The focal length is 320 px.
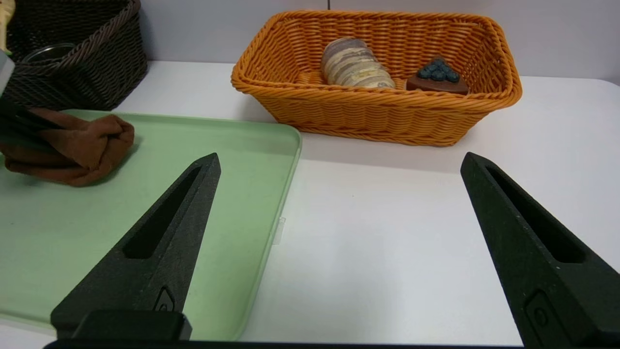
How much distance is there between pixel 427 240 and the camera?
11.55 inches

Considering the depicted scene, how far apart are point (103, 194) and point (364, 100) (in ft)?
1.015

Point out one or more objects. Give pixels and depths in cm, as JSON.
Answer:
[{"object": "dark basket", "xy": [111, 73], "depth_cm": 45.6}, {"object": "orange basket", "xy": [378, 112], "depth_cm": 33.0}]

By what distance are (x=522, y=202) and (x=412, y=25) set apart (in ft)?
1.307

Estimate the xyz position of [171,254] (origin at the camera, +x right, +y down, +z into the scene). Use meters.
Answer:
(-0.033, 0.018, 0.073)

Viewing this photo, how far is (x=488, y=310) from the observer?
0.248m

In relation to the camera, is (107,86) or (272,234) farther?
(107,86)

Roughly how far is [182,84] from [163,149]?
165mm

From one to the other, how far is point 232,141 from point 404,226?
23.4cm

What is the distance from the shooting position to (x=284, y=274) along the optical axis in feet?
0.922

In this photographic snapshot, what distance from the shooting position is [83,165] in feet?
1.161

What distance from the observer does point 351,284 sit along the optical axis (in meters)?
0.271

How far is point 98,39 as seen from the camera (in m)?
0.409

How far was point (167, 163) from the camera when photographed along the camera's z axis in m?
0.384

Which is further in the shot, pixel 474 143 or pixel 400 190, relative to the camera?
pixel 474 143

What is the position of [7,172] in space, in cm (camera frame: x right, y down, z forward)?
(-38.4, -0.5, 39.4)

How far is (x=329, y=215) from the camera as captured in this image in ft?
1.049
